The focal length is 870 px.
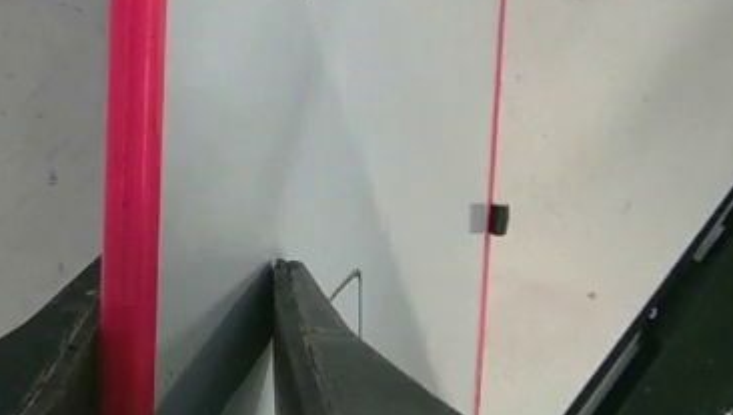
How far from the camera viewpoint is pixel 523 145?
435mm

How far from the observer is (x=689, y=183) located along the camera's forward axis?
1.693 ft

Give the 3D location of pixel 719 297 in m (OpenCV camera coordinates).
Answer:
(0.204, 0.052, 0.546)

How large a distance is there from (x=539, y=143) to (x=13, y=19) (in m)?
0.260

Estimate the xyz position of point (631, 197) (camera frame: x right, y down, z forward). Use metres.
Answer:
(0.139, -0.006, 0.489)

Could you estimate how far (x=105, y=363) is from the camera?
0.105 meters

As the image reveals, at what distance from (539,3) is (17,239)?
0.873ft

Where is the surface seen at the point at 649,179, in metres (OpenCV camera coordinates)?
(0.149, -0.016, 0.494)

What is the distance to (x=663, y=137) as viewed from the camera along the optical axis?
0.495 metres

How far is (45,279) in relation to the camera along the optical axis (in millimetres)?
304

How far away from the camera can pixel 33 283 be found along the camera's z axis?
301 mm

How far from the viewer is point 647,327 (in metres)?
0.518

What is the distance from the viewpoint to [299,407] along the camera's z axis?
0.277ft

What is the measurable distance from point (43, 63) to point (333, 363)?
0.233 meters

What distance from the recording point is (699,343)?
0.542 meters
